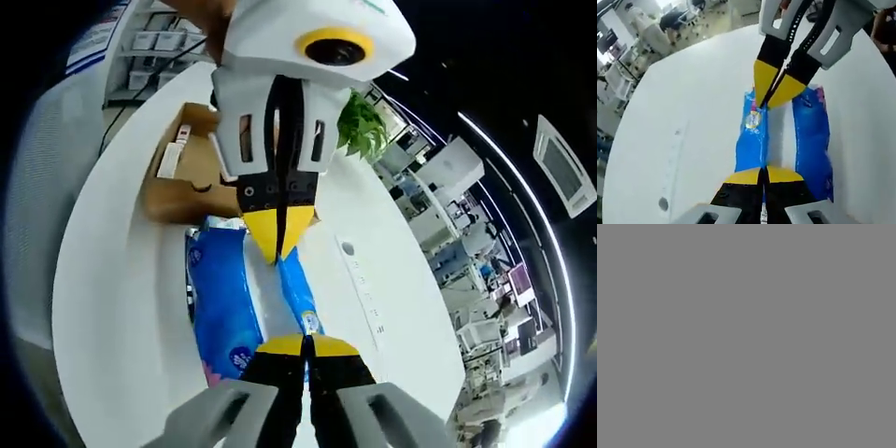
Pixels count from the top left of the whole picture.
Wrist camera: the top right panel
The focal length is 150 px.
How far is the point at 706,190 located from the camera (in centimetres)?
28.8

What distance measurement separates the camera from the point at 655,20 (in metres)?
2.426

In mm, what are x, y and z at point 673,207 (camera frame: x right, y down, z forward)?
(-185, 240, 290)

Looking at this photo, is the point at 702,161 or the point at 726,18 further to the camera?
the point at 726,18

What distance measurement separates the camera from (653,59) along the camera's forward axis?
295.4cm

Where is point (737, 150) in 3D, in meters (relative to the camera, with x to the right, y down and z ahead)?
(-0.009, 0.038, 0.149)

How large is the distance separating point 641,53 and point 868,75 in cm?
404.4

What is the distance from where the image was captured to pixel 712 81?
1.515 ft

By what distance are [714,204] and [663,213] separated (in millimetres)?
376

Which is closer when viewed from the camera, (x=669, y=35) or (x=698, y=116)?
(x=698, y=116)

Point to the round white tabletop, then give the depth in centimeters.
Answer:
(688, 121), 41.3 centimeters

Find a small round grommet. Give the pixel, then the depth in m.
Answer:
[663, 204], 0.303 m

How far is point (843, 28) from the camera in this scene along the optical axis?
0.265 ft

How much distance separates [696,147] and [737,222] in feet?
1.075

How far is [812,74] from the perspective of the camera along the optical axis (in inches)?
4.31

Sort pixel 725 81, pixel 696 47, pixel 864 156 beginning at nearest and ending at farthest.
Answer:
pixel 864 156 → pixel 725 81 → pixel 696 47

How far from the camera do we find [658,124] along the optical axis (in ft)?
1.527

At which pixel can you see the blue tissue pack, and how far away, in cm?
[811, 142], 12.3 cm

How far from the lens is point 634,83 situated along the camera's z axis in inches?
85.08

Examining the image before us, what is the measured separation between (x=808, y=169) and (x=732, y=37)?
59.3cm
